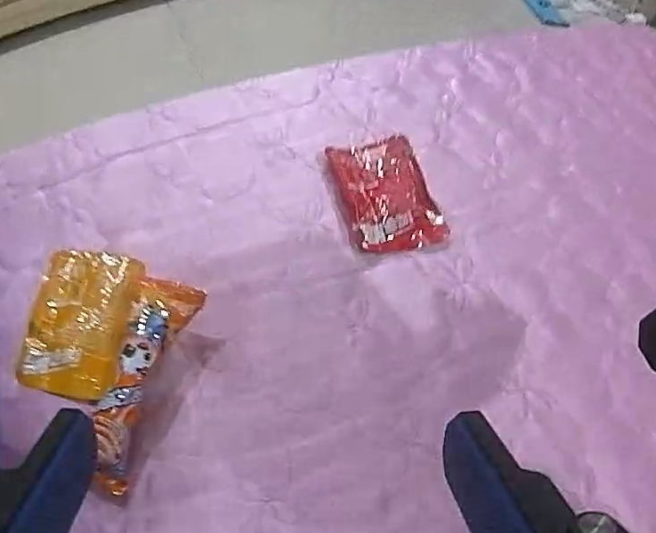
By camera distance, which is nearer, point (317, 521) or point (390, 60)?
point (317, 521)

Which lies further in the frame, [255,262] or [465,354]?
[255,262]

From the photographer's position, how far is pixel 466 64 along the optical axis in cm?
45.2

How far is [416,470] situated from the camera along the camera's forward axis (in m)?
0.247

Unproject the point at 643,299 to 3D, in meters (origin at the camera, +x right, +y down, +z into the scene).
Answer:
(0.208, 0.021, 0.314)

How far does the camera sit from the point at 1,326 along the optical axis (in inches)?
10.96

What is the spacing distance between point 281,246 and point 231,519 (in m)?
0.160

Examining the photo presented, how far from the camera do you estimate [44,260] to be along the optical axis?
1.014 ft

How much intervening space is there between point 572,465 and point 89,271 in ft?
0.958

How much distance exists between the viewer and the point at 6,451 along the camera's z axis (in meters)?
0.234

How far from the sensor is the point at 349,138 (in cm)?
38.6

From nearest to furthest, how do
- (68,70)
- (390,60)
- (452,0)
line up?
(390,60)
(68,70)
(452,0)

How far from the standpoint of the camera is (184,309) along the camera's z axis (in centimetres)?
26.7

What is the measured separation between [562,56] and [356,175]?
0.950 ft

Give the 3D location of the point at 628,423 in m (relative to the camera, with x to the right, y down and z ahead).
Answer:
(0.170, 0.086, 0.263)

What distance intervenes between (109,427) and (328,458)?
0.104 m

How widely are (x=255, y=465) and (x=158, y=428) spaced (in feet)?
0.171

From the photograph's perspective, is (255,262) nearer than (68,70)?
Yes

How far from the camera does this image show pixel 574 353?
289 millimetres

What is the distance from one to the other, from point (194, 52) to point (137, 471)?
1.176 meters

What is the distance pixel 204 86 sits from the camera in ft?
3.720

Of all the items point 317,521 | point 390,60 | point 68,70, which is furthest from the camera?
point 68,70

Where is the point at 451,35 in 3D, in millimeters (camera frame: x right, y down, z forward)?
(338, -607, 1327)
